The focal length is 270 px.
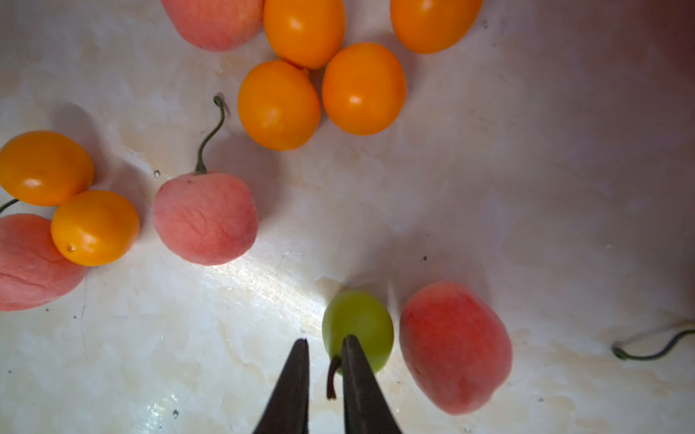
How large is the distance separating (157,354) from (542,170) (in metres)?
0.211

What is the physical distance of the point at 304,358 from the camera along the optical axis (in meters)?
0.085

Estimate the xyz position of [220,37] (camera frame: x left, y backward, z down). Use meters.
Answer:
(0.048, -0.095, -0.064)

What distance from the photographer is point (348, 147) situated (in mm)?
126

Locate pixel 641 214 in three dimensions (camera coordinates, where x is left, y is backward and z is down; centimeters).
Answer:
(-12.5, -12.8, -0.2)

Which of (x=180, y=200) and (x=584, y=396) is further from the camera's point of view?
(x=584, y=396)

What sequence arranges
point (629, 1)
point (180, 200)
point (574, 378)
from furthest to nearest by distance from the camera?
point (574, 378)
point (629, 1)
point (180, 200)

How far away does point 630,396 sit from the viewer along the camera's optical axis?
14.1 cm

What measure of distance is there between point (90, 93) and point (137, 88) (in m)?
0.027

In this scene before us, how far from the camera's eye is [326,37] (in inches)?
3.83

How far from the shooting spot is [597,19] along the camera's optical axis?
11.6cm

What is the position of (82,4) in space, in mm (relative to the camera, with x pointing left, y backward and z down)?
(133, -118, -99)

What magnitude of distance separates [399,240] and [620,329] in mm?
104

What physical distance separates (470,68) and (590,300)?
0.112 meters

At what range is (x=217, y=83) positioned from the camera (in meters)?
0.123

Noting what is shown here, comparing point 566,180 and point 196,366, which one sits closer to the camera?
point 566,180

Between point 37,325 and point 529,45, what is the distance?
0.287 m

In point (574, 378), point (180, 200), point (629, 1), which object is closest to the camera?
point (180, 200)

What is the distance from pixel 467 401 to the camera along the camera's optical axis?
102mm

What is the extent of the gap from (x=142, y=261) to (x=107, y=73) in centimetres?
9.2

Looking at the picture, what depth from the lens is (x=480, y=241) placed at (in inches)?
5.18

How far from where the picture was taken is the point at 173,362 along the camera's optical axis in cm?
14.7
